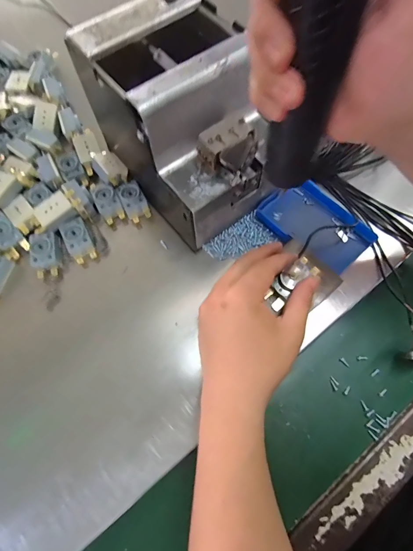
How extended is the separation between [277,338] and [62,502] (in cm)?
22.4

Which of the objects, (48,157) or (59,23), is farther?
(59,23)

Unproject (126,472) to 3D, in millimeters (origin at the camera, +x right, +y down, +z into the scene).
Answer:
(-67, 165, 271)

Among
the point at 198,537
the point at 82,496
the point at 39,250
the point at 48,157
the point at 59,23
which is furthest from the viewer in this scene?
the point at 59,23

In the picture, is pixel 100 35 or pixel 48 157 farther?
pixel 48 157

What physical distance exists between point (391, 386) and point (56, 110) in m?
0.494

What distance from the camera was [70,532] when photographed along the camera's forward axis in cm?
25.4

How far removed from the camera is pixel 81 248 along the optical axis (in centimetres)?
34.4

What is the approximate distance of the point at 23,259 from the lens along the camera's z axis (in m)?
0.365

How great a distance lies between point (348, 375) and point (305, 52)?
0.281 metres

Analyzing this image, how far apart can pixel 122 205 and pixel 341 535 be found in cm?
37.2

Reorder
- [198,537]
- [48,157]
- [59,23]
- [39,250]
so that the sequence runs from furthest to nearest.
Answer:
[59,23]
[48,157]
[39,250]
[198,537]

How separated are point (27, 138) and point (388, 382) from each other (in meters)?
0.486

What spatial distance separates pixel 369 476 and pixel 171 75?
0.376 m

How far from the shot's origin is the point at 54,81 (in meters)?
0.426

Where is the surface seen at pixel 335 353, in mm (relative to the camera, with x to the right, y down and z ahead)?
(131, 79, 330)

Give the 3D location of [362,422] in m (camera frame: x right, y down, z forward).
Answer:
(0.148, 0.139, 0.306)

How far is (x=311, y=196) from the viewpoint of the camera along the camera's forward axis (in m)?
0.367

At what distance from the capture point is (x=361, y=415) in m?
0.308

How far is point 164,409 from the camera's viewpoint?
0.997 ft

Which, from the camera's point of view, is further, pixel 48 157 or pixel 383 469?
pixel 48 157

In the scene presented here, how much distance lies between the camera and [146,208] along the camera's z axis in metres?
0.368

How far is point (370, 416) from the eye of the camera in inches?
12.08
